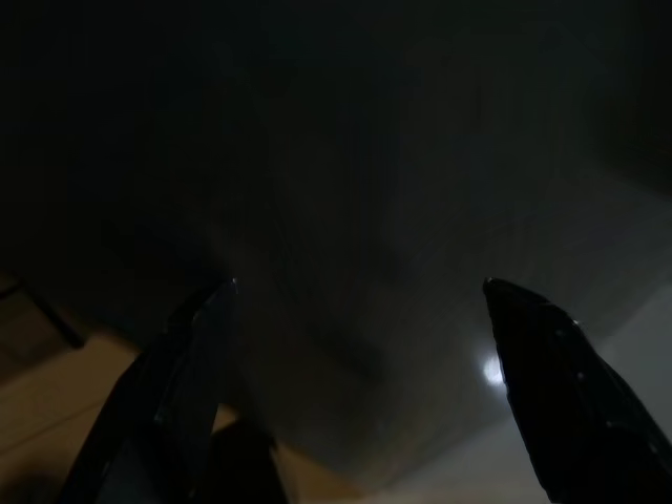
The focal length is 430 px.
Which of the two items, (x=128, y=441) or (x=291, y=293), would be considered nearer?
(x=128, y=441)

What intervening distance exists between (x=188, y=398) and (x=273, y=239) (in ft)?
0.136

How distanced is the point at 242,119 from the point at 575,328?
72 mm

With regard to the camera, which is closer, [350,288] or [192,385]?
[192,385]

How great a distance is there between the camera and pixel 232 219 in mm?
94

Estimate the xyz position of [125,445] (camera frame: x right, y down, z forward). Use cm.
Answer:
(-3.3, 3.0, 6.5)

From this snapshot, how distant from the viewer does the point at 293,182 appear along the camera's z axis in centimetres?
9.2

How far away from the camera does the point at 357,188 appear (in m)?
0.102

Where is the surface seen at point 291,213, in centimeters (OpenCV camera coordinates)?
(-1.1, -0.8, 9.8)

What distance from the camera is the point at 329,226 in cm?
10.5

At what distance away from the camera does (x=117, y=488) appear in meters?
0.069

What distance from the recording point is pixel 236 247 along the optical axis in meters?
0.099

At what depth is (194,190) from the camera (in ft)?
0.286

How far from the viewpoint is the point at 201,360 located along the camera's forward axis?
73 mm

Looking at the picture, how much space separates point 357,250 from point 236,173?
0.132 ft

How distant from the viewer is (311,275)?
0.370 feet

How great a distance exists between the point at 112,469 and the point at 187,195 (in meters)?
0.050

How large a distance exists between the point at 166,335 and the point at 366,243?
57 millimetres

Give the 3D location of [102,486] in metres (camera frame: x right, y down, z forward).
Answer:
(-0.036, 0.036, 0.064)
